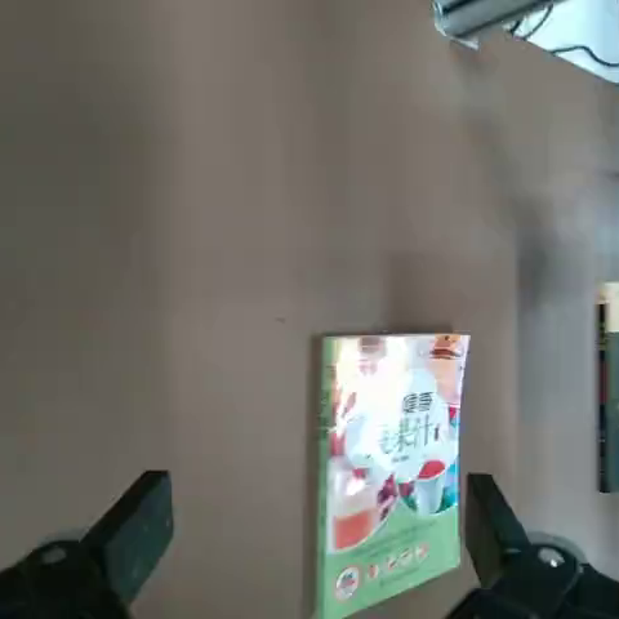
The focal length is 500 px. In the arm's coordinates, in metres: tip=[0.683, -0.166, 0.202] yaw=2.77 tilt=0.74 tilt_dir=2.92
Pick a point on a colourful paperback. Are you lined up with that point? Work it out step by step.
Colourful paperback: at (391, 390)
Going straight down, the gripper lands at: (122, 394)
Error right in the picture ≈ 0.228 m
Error up in the picture ≈ -0.022 m
Picture right, in the arm's axes = (cos(yaw), sin(yaw)) = (cos(2.77), sin(2.77)) = (-0.932, 0.363)
Picture up, in the arm's axes = (-sin(yaw), cos(yaw)) = (-0.363, -0.932)
Move = error right × picture right + error up × picture up = 0.228 × (-0.932, 0.363) + (-0.022) × (-0.363, -0.932) = (-0.205, 0.103) m
Target = tip + move = (0.683, -0.166) + (-0.205, 0.103) = (0.478, -0.063) m
Distance to move = √((-0.205)² + 0.103²) = 0.229 m
Lined up (within 0.02 m)? 0.229 ≥ 0.02, so no
